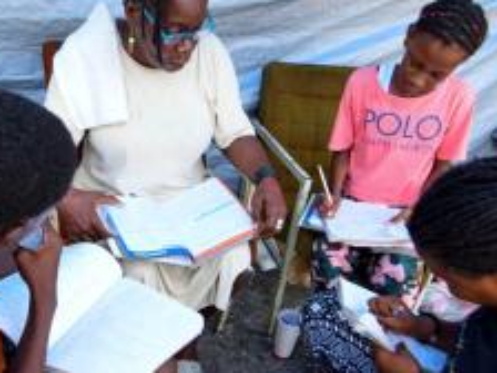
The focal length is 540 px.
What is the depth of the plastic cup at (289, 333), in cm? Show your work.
Opposite edges: (288, 308), (284, 359)
Actual size ≈ 22.4 cm
Size in the image = √((288 - 284)² + (359 - 308)²) = 51 px
Distance from the camera = focal length × actual size / size in the image = 540 × 22.4 / 51 = 237.2 cm
